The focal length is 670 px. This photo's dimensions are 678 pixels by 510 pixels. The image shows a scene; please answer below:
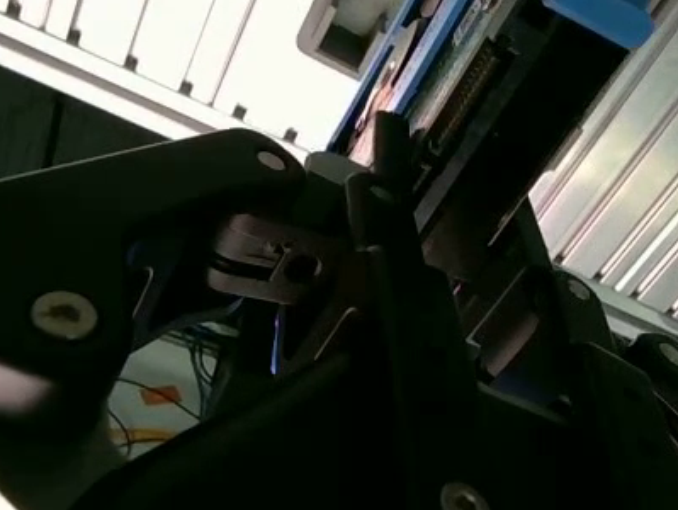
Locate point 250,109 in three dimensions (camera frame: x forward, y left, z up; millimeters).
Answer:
(483, 62, 104)

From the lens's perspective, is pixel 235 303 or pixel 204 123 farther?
pixel 204 123

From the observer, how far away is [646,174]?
492 mm

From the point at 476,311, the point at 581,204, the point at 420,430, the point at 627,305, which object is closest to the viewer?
the point at 420,430

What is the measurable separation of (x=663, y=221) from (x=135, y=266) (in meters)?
0.510

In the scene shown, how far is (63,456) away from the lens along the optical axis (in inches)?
2.84

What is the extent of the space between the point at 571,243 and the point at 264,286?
0.464 meters

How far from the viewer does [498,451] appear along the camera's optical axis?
0.082 m

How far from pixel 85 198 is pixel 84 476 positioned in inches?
1.39

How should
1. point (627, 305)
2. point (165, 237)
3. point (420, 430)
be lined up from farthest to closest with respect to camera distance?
point (627, 305)
point (165, 237)
point (420, 430)

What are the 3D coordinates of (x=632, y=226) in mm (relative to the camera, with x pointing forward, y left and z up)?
(518, -234, 22)

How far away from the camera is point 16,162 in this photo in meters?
1.458

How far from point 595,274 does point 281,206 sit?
1.601ft

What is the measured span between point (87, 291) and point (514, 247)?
0.282ft

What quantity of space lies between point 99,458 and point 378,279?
0.136 feet

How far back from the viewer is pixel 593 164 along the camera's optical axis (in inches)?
19.29

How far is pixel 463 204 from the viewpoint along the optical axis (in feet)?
0.435

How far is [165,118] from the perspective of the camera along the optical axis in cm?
48.8

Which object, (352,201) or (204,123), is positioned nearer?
(352,201)

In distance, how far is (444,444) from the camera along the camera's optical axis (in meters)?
0.075

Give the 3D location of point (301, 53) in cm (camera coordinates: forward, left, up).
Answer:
(45.9, 2.5, 13.8)

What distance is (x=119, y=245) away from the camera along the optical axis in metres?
0.084
